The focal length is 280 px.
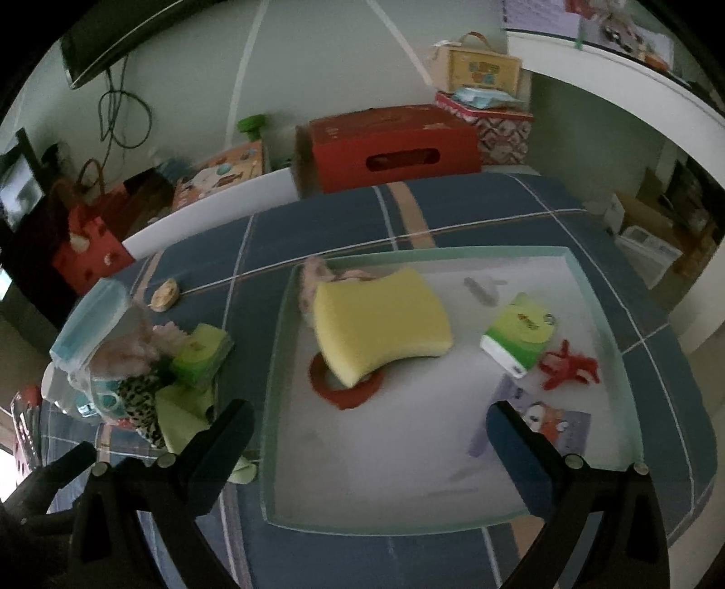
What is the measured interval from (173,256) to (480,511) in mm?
525

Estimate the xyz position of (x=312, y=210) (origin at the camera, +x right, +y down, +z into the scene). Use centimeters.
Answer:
(-7.9, -15.8, 37.8)

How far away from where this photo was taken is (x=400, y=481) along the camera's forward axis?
17.6cm

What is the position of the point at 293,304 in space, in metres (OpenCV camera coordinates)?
(-0.068, -0.014, 0.254)

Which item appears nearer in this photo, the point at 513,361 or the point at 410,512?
the point at 410,512

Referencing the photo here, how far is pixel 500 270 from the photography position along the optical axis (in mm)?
262

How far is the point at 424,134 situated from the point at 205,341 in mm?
502

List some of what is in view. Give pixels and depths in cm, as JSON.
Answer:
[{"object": "yellow sponge", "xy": [379, 325], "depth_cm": 19.4}, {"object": "pale green tray", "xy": [559, 283], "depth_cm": 24.3}, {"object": "pink cloth", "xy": [316, 272], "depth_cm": 22.8}, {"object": "red box", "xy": [385, 144], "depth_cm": 44.3}, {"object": "green tissue pack", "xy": [520, 328], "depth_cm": 20.0}, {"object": "red toy", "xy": [569, 367], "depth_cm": 17.6}]

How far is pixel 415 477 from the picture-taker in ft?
0.578

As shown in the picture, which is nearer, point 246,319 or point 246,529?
point 246,529

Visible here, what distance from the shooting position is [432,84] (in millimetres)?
518

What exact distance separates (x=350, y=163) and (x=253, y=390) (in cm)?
42.1

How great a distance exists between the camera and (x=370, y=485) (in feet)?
0.581

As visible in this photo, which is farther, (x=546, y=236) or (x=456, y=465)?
(x=546, y=236)

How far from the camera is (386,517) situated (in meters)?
0.161

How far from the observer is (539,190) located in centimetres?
34.7

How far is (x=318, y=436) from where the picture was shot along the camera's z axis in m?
0.202

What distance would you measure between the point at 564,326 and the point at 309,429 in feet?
0.812
